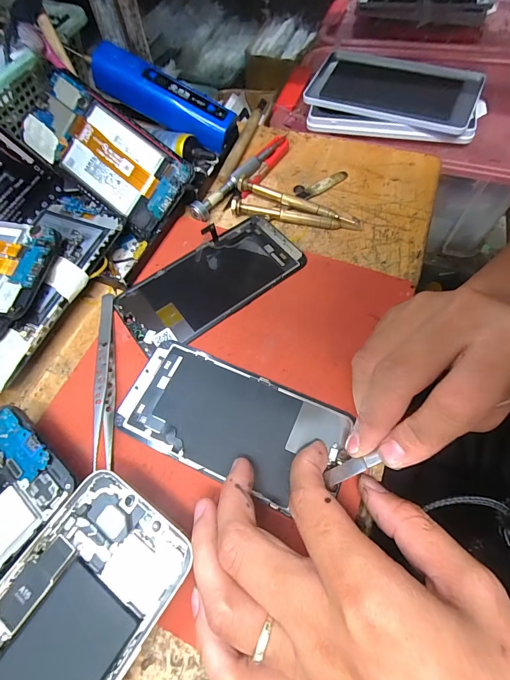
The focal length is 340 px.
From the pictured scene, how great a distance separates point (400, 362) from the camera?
159 mm

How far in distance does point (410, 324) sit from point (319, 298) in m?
0.085

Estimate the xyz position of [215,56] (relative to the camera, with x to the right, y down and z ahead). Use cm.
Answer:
(-6.6, -47.3, 56.0)

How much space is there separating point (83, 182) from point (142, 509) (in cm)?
25.8

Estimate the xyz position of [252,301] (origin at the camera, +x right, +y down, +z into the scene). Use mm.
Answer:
(-2, -28, 248)

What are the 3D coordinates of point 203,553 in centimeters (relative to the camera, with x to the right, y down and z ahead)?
(-2.3, 9.5, 15.0)

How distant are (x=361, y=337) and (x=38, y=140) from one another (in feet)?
1.017

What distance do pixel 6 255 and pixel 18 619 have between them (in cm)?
20.6

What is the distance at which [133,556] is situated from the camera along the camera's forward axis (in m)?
0.161

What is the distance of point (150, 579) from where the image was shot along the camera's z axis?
157 mm

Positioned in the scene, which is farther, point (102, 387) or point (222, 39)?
point (222, 39)

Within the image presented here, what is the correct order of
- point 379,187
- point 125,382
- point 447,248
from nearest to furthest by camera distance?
point 125,382, point 379,187, point 447,248

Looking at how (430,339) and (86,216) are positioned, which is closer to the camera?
(430,339)

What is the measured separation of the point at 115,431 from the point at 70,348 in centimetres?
7.7

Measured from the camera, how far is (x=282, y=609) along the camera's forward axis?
0.132 metres

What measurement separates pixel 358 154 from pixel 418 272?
14.3 centimetres

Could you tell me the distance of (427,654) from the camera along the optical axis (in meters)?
0.110

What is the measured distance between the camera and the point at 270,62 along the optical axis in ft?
1.717

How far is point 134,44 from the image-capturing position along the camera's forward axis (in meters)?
0.295

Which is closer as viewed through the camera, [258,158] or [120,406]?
[120,406]

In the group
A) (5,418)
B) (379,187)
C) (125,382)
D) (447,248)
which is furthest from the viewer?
(447,248)

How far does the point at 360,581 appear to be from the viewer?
121mm

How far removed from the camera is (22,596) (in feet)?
0.507
